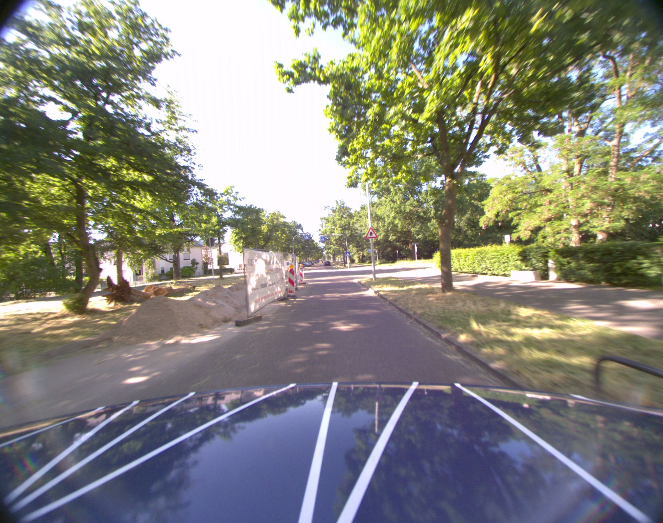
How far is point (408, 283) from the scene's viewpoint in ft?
43.0

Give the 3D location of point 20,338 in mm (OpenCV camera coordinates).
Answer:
(-7881, 1957, 6147)

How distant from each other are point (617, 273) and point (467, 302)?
4.50 m

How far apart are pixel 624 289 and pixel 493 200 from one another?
40.1 feet

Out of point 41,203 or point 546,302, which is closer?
point 546,302

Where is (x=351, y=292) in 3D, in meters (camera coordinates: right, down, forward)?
(1.03, 1.61, 12.38)

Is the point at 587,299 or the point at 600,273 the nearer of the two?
the point at 587,299

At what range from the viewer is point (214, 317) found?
6817 mm

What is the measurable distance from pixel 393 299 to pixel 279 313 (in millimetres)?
4114

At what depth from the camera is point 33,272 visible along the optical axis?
57.3 feet

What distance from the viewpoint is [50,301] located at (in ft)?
51.9

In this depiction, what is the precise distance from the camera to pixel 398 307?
7397 mm

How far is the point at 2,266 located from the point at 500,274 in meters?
20.2

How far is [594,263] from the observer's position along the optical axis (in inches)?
287

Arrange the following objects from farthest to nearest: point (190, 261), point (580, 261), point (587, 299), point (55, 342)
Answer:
1. point (190, 261)
2. point (580, 261)
3. point (587, 299)
4. point (55, 342)

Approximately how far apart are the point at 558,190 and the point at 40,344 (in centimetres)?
2382

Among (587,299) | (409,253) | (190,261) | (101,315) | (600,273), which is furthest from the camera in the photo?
(190,261)

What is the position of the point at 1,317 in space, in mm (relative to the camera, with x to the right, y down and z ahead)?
(-13552, 2293, 9984)

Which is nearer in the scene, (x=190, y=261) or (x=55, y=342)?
(x=55, y=342)

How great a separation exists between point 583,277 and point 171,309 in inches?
495

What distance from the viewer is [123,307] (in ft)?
33.1

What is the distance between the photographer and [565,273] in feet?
27.7

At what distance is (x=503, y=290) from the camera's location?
28.4 ft
